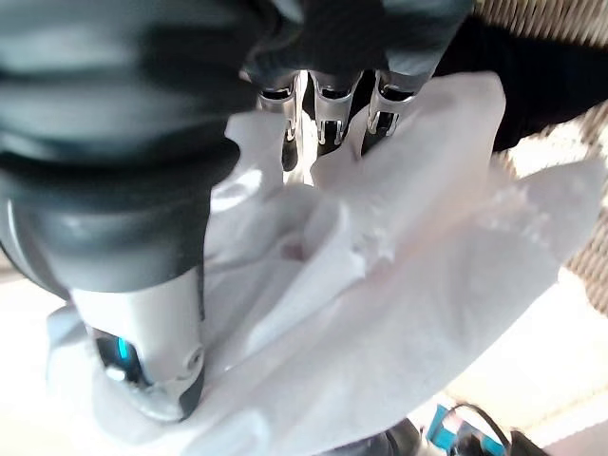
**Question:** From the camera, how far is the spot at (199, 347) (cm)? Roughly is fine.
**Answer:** Around 8 cm.

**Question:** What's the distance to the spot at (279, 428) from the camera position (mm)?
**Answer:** Around 86 mm.

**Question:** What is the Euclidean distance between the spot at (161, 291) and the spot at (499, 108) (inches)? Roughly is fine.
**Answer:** Around 6 in.

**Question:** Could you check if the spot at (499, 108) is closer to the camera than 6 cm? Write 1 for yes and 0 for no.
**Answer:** 0

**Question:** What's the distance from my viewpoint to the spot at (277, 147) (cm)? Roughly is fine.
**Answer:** Around 12 cm.

